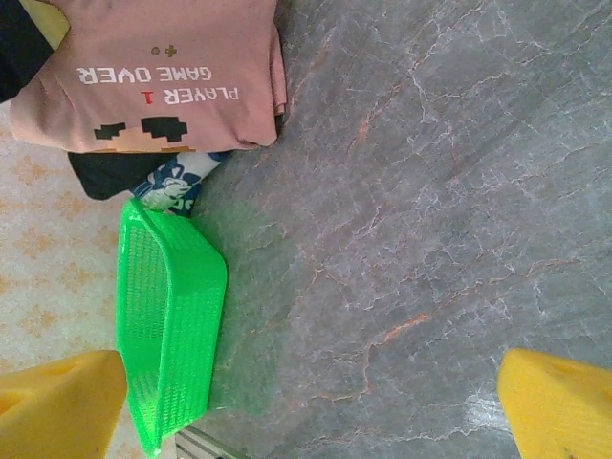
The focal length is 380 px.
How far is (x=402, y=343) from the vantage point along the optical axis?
0.31 metres

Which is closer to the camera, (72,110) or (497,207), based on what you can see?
(497,207)

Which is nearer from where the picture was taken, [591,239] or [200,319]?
[591,239]

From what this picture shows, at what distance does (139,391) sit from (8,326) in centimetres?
24.9

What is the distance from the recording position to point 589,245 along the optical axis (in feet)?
0.68

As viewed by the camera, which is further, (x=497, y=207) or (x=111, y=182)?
(x=111, y=182)

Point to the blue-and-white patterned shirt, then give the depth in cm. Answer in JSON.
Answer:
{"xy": [177, 185], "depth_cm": 54.8}

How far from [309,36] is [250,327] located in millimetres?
362

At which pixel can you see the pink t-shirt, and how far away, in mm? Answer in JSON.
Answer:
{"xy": [163, 77], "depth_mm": 354}

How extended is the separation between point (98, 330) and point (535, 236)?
2.507 feet

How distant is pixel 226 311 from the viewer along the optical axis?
1.833 feet

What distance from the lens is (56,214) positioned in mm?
720

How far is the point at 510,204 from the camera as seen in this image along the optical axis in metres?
0.24

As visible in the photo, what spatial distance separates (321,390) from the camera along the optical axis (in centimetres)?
39.3

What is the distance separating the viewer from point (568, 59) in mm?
210

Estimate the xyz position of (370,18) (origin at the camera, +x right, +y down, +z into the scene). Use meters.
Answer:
(0.052, -0.179, 0.320)

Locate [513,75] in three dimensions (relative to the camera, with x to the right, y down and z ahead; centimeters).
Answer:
(12.8, -9.5, 23.3)

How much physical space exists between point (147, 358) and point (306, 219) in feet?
1.68

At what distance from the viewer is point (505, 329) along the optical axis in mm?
244
